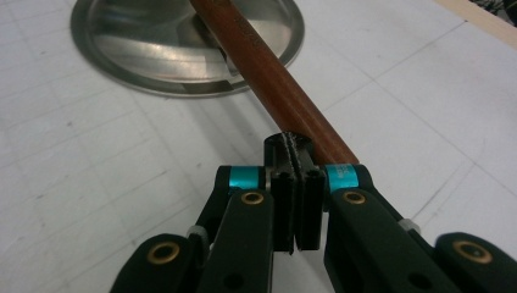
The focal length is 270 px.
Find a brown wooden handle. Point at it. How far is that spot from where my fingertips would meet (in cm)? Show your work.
Where the fingertips would meet: pixel (279, 161), depth ≈ 11.2 cm
Brown wooden handle: pixel (295, 112), depth ≈ 9.8 cm
Forward = object depth - fingertip depth = 9.8 - 11.2 = -1.4 cm
Right of the fingertips ≈ 0.5 cm
Down from the fingertips ≈ -1.9 cm
Straight-line distance = √(forward² + right² + down²) = √((-1.4)² + 0.5² + (-1.9)²) = 2.4 cm
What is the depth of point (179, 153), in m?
0.122
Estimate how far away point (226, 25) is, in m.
0.127
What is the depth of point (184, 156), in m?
0.121
